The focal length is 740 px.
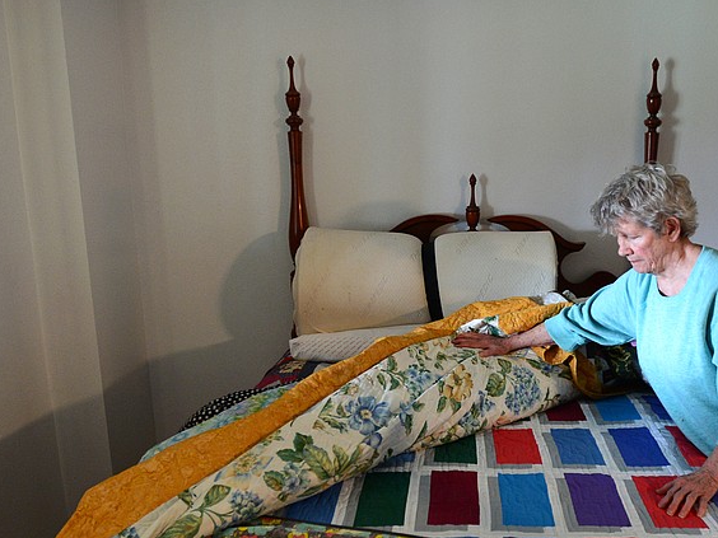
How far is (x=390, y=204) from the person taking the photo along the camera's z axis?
9.68ft

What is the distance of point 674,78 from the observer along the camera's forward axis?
8.87 feet

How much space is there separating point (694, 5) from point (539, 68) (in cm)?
62

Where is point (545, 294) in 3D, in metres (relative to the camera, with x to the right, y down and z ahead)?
(0.66, 0.09, 2.50)

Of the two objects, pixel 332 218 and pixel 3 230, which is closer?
pixel 3 230

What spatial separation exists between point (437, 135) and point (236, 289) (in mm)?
1022

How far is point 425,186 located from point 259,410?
1.42 m

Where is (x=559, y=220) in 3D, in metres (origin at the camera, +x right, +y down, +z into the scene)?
(0.80, -0.19, 2.85)

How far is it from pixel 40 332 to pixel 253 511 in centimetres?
162

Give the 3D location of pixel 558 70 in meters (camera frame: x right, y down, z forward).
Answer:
(0.77, -0.76, 2.77)

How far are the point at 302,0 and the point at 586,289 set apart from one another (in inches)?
60.6

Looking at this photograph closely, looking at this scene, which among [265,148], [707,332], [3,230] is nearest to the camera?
[707,332]

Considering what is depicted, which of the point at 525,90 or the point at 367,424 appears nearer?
the point at 367,424

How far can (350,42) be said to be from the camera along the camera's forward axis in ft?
9.43

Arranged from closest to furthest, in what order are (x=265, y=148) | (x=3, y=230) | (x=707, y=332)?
(x=707, y=332)
(x=3, y=230)
(x=265, y=148)

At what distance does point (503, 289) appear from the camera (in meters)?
2.58

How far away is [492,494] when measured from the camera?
61.0 inches

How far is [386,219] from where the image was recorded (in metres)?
2.96

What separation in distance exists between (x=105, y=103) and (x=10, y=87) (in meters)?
0.30

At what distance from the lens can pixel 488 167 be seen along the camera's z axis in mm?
2873

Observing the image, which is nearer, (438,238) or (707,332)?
(707,332)

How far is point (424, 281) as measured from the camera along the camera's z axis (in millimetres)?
2688

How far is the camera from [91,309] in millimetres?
2727
